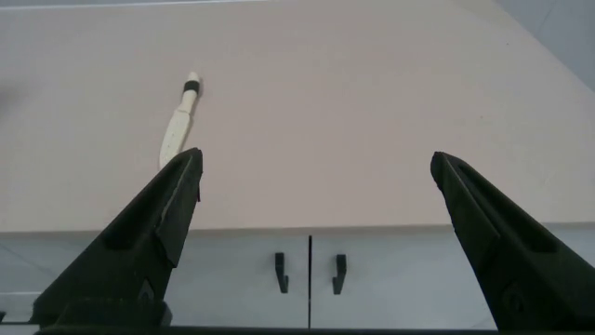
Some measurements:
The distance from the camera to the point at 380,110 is forty-six centimetres.
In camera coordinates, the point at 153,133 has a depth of forty-four centimetres.
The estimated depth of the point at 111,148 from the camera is forty-two centimetres.
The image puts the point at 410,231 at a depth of thirty-four centimetres.
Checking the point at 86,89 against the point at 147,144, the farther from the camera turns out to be the point at 86,89.
